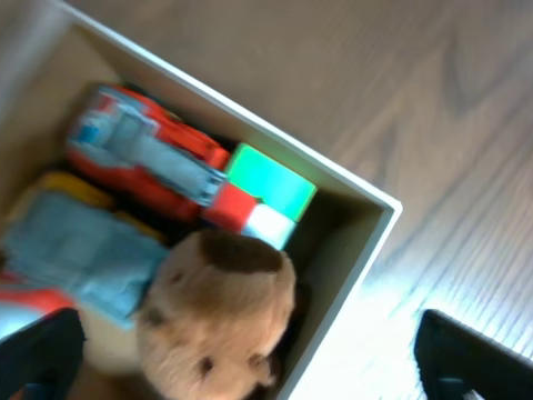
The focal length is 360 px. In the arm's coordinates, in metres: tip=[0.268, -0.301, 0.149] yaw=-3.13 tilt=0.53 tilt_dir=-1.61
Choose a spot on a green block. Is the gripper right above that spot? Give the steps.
Green block: pixel (259, 176)
Where the gripper would land: (237, 291)
Error right in the picture ≈ 0.012 m
Error up in the picture ≈ 0.055 m
Picture right, in the arm's axes = (cos(yaw), sin(yaw)) = (cos(-3.13), sin(-3.13)) = (-1.000, -0.012)
Picture up, in the arm's axes = (-sin(yaw), cos(yaw)) = (0.012, -1.000)
Move = error right × picture right + error up × picture up = 0.012 × (-1.000, -0.012) + 0.055 × (0.012, -1.000) = (-0.011, -0.055) m
Goal = tip + move = (0.268, -0.301) + (-0.011, -0.055) = (0.257, -0.356) m
Length of the move = √((-0.011)² + (-0.055)²) = 0.056 m
Lined up (within 0.02 m)? 0.056 ≥ 0.02, so no
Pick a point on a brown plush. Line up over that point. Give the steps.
Brown plush: pixel (217, 307)
Where the gripper would land: (237, 291)
Error right in the picture ≈ -0.009 m
Error up in the picture ≈ -0.006 m
Picture right, in the arm's axes = (cos(yaw), sin(yaw)) = (cos(-3.13), sin(-3.13)) = (-1.000, -0.012)
Picture up, in the arm's axes = (-sin(yaw), cos(yaw)) = (0.012, -1.000)
Move = error right × picture right + error up × picture up = -0.009 × (-1.000, -0.012) + (-0.006) × (0.012, -1.000) = (0.009, 0.006) m
Goal = tip + move = (0.268, -0.301) + (0.009, 0.006) = (0.277, -0.295) m
Length of the move = √(0.009² + 0.006²) = 0.011 m
Lined up before the move (within 0.02 m)? 0.011 < 0.02, so yes
